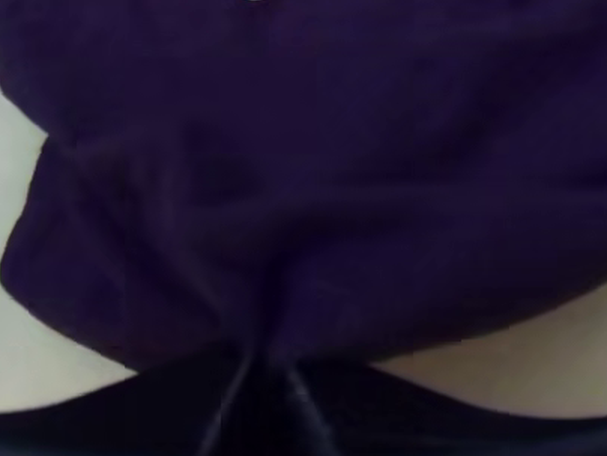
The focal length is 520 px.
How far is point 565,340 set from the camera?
129 millimetres

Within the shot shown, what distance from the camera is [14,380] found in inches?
7.04

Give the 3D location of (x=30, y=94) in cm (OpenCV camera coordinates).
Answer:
(-11.4, -5.6, 19.0)

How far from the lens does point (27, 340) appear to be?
0.181 metres

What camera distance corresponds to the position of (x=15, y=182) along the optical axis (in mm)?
202

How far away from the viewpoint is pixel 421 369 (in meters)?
0.138

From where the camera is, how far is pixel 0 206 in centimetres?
20.2

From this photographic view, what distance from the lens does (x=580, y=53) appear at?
13.4cm

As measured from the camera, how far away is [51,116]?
182 mm

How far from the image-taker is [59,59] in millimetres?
190
